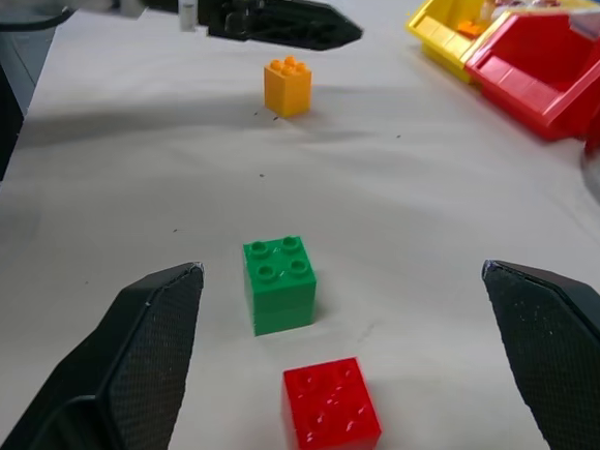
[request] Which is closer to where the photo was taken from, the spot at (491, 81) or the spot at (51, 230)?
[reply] The spot at (51, 230)
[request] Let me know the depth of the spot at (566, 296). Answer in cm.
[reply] 7.3 centimeters
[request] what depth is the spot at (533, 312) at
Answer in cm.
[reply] 8.1 centimeters
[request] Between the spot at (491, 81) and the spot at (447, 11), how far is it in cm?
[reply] 15.7 centimeters
